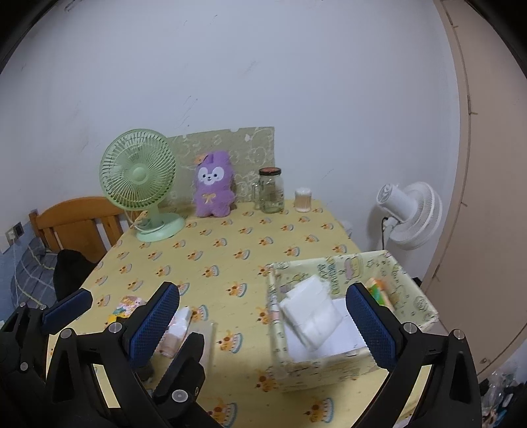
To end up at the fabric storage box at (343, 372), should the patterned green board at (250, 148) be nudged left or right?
right

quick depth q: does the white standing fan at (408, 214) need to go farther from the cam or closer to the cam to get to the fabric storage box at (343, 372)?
closer

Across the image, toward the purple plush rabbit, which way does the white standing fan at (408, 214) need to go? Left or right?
left

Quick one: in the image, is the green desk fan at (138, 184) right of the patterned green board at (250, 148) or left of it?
left

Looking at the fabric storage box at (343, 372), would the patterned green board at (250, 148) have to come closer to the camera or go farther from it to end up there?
closer

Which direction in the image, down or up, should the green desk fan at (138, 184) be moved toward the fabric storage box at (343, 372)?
down

